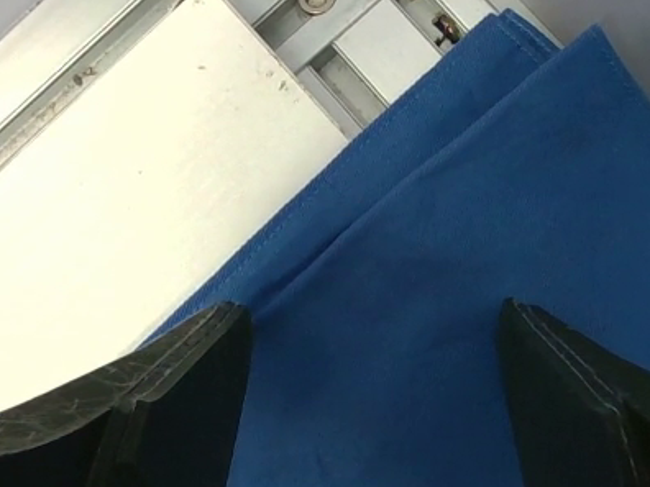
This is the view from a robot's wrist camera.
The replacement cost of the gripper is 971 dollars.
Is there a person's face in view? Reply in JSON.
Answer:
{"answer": "no"}
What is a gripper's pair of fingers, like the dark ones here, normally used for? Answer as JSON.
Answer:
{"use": "grasping and holding objects"}
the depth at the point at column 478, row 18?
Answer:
0.17 meters
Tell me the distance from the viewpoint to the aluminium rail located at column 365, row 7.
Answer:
0.18 meters
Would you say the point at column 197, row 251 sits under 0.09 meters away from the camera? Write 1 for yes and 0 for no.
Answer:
0
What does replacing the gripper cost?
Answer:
Replacing the gripper costs 971 dollars.
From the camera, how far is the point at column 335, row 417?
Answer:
0.16 meters
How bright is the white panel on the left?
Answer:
Very bright, nearly overexposed.
